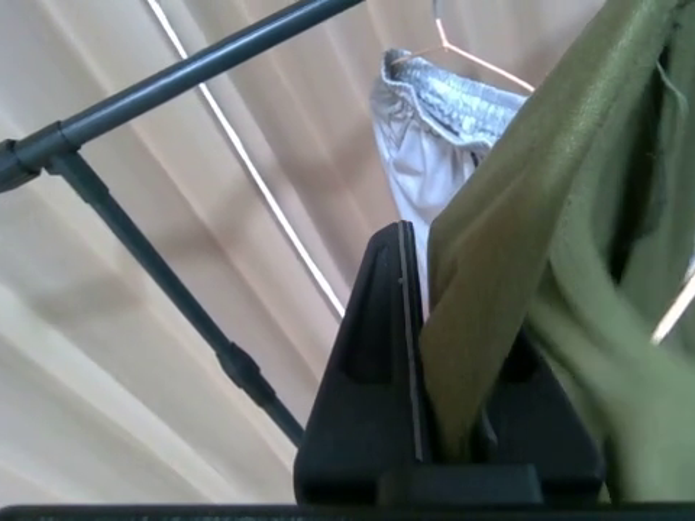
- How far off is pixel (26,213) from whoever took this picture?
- ~62.2 cm.
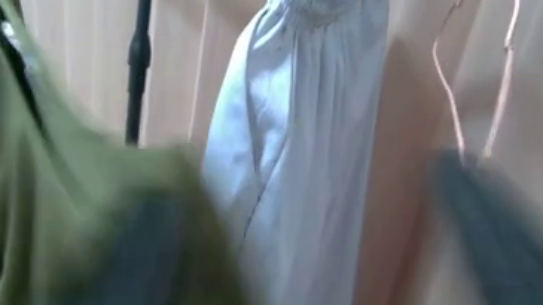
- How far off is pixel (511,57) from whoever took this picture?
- ~61.6 cm.
